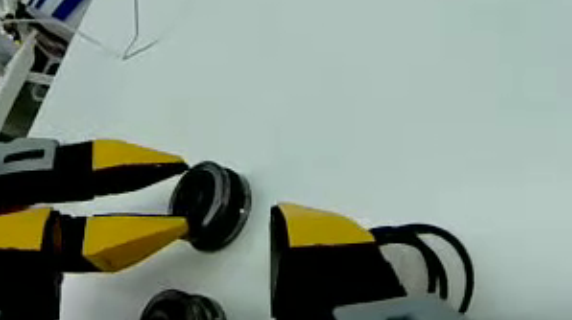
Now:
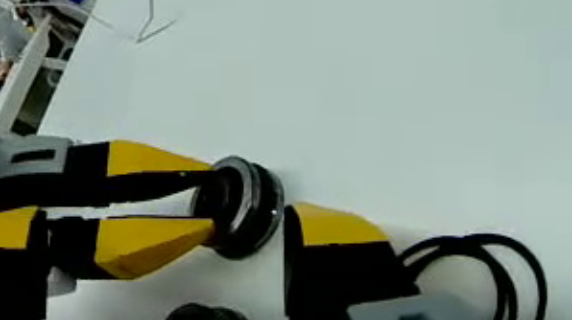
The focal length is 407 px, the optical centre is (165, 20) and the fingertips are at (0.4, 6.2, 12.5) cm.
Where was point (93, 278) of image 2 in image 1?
[78, 271]
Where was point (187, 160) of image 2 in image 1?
[163, 154]
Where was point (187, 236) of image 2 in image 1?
[165, 232]
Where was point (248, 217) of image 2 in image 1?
[219, 214]
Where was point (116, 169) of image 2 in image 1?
[99, 164]
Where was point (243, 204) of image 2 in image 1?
[214, 202]
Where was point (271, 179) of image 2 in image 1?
[240, 182]
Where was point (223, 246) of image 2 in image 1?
[197, 239]
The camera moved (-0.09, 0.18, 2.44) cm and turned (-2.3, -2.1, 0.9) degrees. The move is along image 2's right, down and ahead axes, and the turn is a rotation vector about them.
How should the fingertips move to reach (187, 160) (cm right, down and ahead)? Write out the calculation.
Match in image 1: (163, 154)
Lens distortion: too large to triangulate
Depth by eye ≈ 17.3 cm
Right of the camera ≈ 1.0 cm
Down from the camera ≈ 6.2 cm
Offset = (right, down, depth) - fingertips = (1.0, 6.2, 17.3) - (0.4, 6.2, 12.5) = (0.6, 0.0, 4.8) cm
Between the fingers? no
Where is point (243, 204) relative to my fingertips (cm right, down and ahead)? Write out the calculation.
Match in image 1: (214, 202)
Lens distortion: noticeable, but triangulation still works here
Without the rotation = (214, 202) rotated by (2.3, 2.1, -0.9) degrees = (231, 183)
Parallax in y = 183 - 204 = -21 px
Pixels from centre = 183 - 20 = 163 px
Depth = (focal length · move down - pixels from centre · move ahead) / parallax = (407 · 0.18 - 163 · 2.44) / (-21) = (73.26 - 397.72) / (-21) = -324.46 / (-21) = 15.5 cm
Right of the camera ≈ 3.3 cm
Down from the camera ≈ 7.7 cm
Offset = (right, down, depth) - fingertips = (3.3, 7.7, 15.5) - (0.4, 6.2, 12.5) = (2.9, 1.5, 3.0) cm
Between the fingers? no
